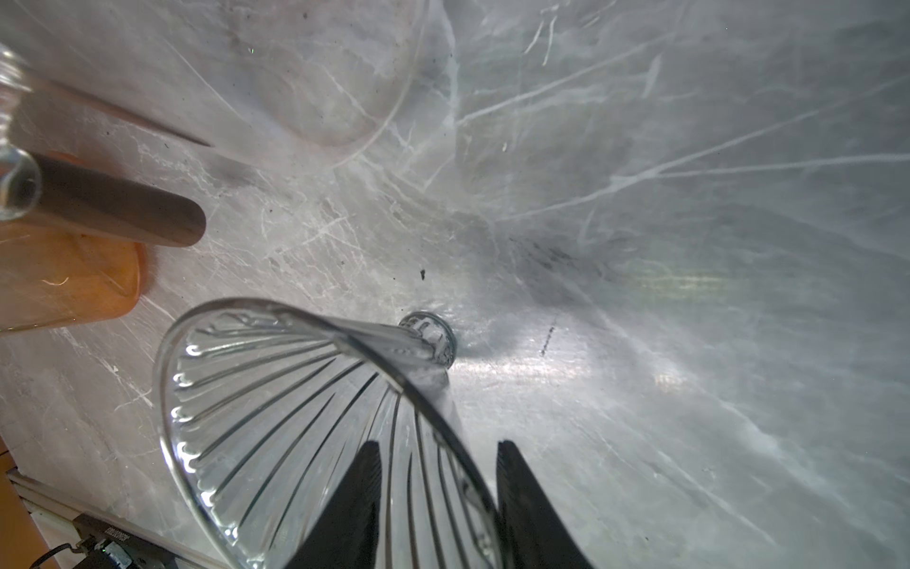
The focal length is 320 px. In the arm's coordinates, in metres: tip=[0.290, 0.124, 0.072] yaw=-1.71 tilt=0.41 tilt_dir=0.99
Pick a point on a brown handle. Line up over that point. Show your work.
Brown handle: pixel (90, 202)
Where the gripper would land: (487, 353)
Error right in the picture: about -0.113 m
Error up in the picture: about 0.067 m
Picture right, in the arm's axes = (cos(yaw), sin(yaw)) = (cos(-1.71), sin(-1.71)) = (-0.139, -0.990)
Picture up, in the arm's axes = (-sin(yaw), cos(yaw)) = (0.990, -0.139)
Move = error right * picture right + error up * picture up = -0.113 * (-0.139, -0.990) + 0.067 * (0.990, -0.139) = (0.082, 0.103) m
Goal = tip + move = (0.290, 0.124) + (0.082, 0.103) = (0.372, 0.227) m
Length of the move = sqrt(0.082^2 + 0.103^2) = 0.132 m
Lined up before moving (within 0.02 m)? 0.132 >= 0.02, so no
